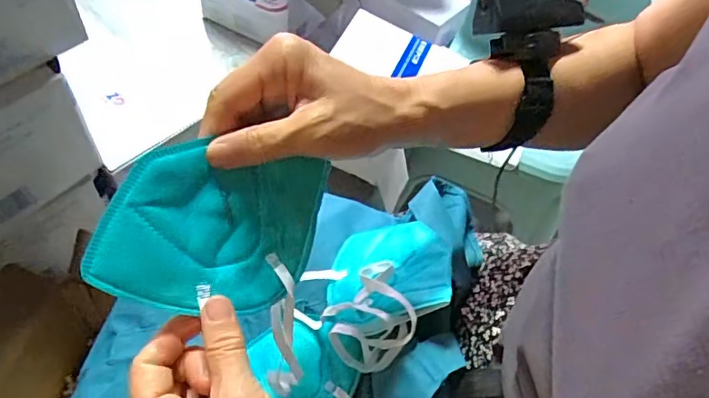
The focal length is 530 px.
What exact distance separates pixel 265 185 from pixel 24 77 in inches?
19.41

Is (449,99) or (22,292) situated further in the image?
(22,292)

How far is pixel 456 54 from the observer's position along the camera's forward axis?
1.032 meters

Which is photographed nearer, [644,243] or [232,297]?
[644,243]

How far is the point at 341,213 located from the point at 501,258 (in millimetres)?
159

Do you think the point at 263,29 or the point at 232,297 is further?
the point at 263,29

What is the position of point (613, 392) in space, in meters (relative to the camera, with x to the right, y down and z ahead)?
(0.098, 0.074, 0.203)

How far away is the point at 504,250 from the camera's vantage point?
1.593 ft

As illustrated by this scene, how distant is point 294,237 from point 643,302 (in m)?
0.192

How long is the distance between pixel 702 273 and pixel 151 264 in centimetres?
25.3

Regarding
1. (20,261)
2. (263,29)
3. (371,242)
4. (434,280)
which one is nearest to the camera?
(434,280)

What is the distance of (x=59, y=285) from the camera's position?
2.644 feet

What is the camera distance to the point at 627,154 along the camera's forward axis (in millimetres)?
249

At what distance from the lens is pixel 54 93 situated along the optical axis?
647mm

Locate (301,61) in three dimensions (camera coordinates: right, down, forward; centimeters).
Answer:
(-3.0, -7.7, 29.8)

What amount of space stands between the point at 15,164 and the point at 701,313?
28.76 inches

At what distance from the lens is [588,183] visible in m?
0.266

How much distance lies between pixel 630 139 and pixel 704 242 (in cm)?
7.7

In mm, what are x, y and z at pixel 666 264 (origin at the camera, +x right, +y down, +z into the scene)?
(120, 25, 204)

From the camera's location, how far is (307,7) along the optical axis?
1.122 m

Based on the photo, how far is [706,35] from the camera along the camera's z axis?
24.6cm

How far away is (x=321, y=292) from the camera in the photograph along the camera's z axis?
47.2 cm

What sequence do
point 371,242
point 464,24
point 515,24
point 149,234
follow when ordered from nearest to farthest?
1. point 149,234
2. point 515,24
3. point 371,242
4. point 464,24
